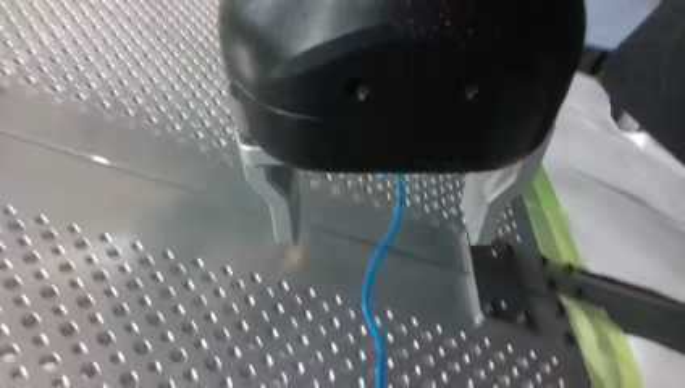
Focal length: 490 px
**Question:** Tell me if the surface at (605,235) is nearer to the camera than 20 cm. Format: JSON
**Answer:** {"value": false}

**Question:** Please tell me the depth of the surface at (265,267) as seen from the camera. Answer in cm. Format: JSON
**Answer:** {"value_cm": 35.0}

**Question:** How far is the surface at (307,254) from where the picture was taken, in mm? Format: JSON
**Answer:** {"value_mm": 374}

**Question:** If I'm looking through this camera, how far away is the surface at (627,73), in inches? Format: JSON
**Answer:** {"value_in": 38.0}

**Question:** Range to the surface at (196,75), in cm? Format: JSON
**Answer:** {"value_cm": 50.0}

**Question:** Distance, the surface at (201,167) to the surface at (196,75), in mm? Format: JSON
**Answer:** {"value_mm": 145}

